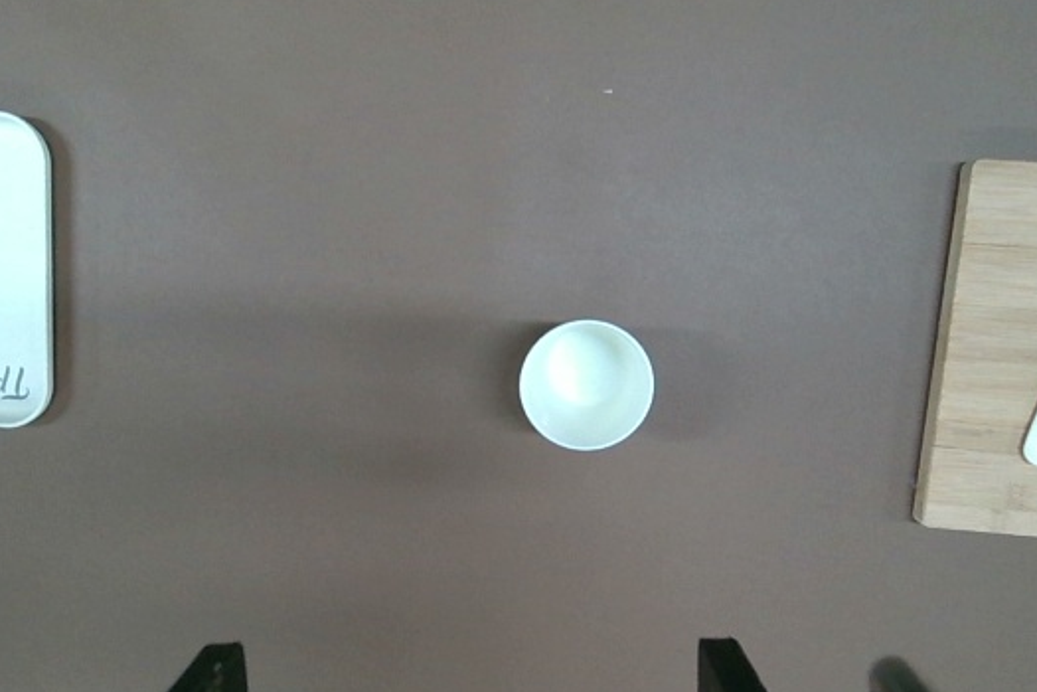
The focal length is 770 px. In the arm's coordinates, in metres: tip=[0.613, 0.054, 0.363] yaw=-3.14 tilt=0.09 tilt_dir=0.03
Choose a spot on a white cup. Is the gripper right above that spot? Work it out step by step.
White cup: at (585, 384)
Spot straight below the gripper: (547, 409)
Gap right in the picture: about 0.023 m
Gap up in the picture: about 0.010 m
Picture right, in the arm's axes = (cos(yaw), sin(yaw)) = (cos(-3.14), sin(-3.14)) = (-1.000, -0.002)
Picture up, in the arm's axes = (-sin(yaw), cos(yaw)) = (0.002, -1.000)
Move = gap right * picture right + gap up * picture up = 0.023 * (-1.000, -0.002) + 0.010 * (0.002, -1.000) = (-0.023, -0.010) m
Target = tip + move = (0.613, 0.054) + (-0.023, -0.010) = (0.590, 0.044) m
Distance to move = sqrt((-0.023)^2 + (-0.010)^2) = 0.025 m
Lined up (within 0.02 m)? 0.025 >= 0.02, so no
